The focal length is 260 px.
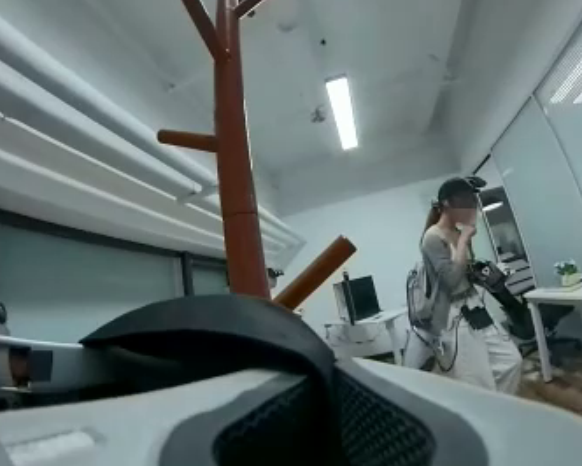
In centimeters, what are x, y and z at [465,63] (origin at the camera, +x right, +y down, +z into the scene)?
(220.8, -223.0, 264.2)

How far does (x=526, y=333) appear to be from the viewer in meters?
1.88

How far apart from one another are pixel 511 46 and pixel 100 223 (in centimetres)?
380.1

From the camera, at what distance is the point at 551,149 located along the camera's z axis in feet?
5.56

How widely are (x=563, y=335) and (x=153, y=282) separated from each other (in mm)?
3868

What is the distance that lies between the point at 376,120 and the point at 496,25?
208.9 cm

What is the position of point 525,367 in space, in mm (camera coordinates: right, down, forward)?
(2220, 1329, 1818)

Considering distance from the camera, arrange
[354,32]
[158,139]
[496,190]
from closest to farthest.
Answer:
[158,139] → [354,32] → [496,190]

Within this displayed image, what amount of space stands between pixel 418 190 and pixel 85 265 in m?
4.26

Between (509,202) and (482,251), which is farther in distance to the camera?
(482,251)

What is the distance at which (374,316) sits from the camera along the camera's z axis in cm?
306.6

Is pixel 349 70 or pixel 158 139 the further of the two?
pixel 349 70

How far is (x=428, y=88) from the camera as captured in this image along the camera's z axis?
310.7 centimetres

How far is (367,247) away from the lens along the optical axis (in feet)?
13.17

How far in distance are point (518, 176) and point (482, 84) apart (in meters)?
1.20

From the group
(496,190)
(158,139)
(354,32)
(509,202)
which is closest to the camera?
(158,139)

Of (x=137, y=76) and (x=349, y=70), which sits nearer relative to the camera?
(x=137, y=76)

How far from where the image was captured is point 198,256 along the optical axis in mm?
2839

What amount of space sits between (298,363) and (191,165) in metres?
1.69

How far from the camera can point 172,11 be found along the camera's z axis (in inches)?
66.03

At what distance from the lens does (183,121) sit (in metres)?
2.43

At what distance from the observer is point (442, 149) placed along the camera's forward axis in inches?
154.19

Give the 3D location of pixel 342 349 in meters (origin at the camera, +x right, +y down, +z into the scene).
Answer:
(0.747, 1.756, 3.726)
